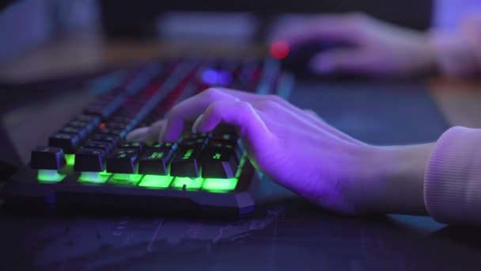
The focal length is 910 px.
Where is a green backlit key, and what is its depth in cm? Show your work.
Location: (219, 163)
Opposite edges: (202, 163), (236, 163)
Span in pixels = 236 − 202 = 34 px
Real span ≈ 1.8 cm
Distance from the camera = focal length × real span ÷ span in pixels = 910 × 1.8 ÷ 34 = 48.2 cm
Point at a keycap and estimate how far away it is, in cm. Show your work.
Location: (47, 158)
Opposite edges: (30, 158), (66, 160)
Span in pixels = √((66 − 30)² + (160 − 158)²) = 36 px
Real span ≈ 1.8 cm
Distance from the camera = focal length × real span ÷ span in pixels = 910 × 1.8 ÷ 36 = 45.5 cm
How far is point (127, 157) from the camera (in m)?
0.461
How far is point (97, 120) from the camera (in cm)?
53.7
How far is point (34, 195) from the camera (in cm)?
45.9
